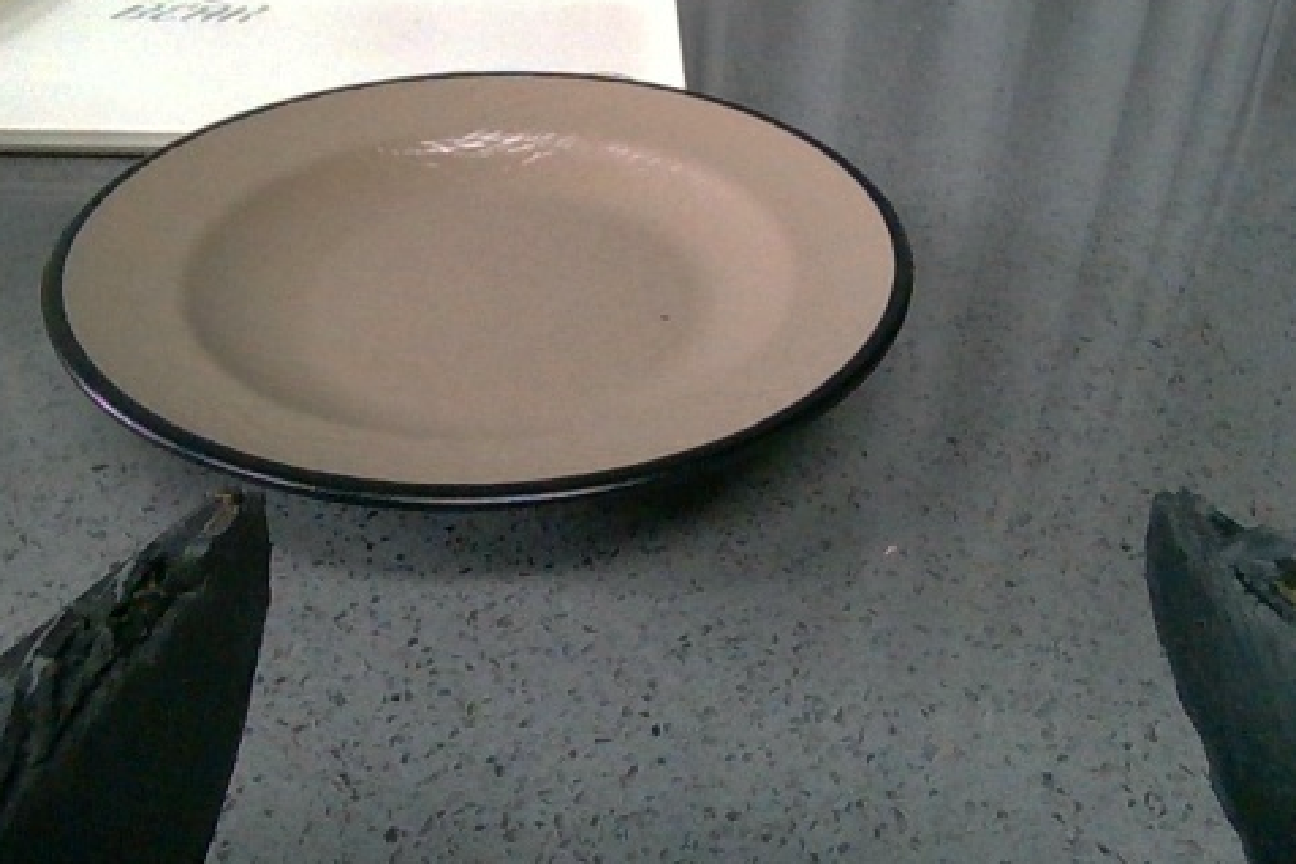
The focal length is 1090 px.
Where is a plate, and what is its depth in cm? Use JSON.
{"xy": [476, 281], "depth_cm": 32.7}
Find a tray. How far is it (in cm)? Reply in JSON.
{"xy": [273, 42], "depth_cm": 57.1}
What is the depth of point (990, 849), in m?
0.19
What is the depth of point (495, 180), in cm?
36.8
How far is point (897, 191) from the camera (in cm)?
42.9
